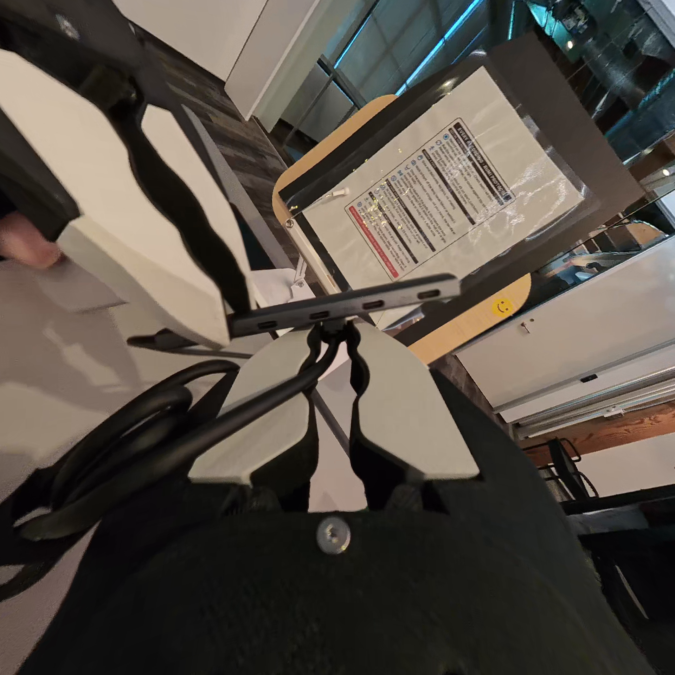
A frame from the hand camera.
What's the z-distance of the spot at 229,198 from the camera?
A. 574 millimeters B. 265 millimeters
A.

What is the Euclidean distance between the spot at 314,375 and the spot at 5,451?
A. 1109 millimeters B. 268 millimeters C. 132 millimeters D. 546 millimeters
B.

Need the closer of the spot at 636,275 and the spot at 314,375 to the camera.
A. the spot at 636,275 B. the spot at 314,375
B.

